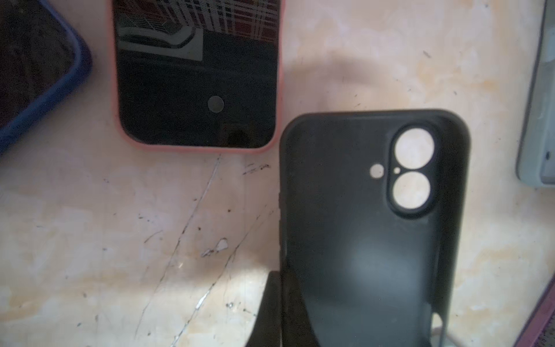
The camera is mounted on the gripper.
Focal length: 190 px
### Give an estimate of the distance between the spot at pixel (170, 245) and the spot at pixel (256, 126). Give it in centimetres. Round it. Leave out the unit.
7

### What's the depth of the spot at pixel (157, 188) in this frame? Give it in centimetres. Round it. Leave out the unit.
10

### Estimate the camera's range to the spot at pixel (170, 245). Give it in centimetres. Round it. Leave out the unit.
10

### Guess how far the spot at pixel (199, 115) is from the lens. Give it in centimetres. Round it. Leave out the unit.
9

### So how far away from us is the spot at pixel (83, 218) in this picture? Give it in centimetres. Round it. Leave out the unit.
9

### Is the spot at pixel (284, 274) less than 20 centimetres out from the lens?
Yes.

